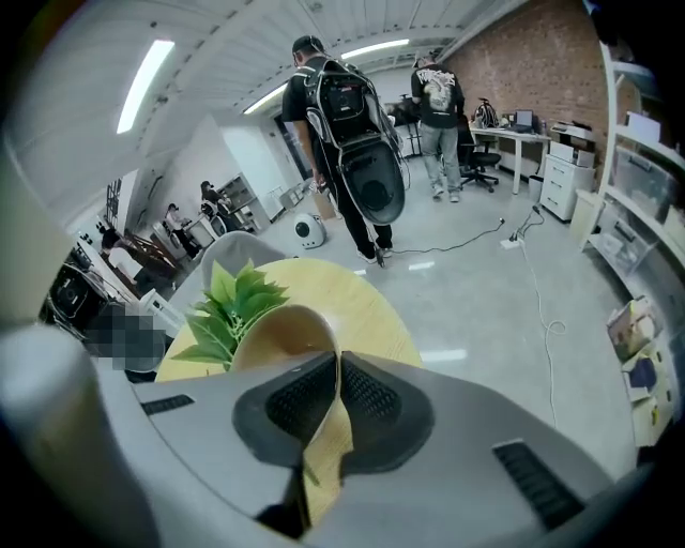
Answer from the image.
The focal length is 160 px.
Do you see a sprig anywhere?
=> Yep
